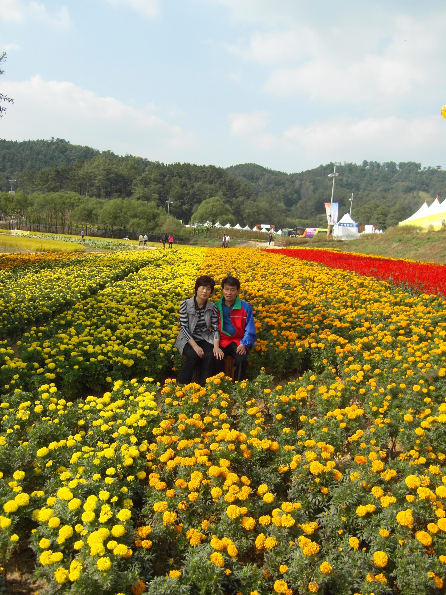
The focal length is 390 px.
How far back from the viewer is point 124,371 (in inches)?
162

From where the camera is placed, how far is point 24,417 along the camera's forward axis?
285 cm

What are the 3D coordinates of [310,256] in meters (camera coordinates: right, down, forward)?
(3.12, -1.46, 13.72)

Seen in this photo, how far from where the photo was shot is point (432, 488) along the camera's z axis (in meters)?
2.30

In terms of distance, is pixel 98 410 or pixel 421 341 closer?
pixel 98 410

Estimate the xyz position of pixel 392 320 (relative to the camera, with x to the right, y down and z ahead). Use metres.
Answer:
(2.24, 0.30, 5.11)

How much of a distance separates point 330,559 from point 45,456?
1806mm

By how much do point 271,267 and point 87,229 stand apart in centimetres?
4491

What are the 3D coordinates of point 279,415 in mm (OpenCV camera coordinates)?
(436, 916, 2988)

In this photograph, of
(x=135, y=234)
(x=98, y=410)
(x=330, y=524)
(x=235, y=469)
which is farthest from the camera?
(x=135, y=234)

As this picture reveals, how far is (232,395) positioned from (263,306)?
288cm

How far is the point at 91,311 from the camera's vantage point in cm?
593

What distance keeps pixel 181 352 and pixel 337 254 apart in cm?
1194

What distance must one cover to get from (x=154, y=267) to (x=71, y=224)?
4320 centimetres

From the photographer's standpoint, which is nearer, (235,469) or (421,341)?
(235,469)

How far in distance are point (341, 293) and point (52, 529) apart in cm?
564

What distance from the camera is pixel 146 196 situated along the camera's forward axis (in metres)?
78.8

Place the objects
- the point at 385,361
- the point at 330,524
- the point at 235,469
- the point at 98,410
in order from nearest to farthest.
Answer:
the point at 330,524 < the point at 235,469 < the point at 98,410 < the point at 385,361

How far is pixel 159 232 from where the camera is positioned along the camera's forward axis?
4644 centimetres

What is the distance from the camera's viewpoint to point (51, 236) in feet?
119

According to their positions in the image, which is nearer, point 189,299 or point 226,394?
point 226,394

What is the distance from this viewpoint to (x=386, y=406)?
3.04 m

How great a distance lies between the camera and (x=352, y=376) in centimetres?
359
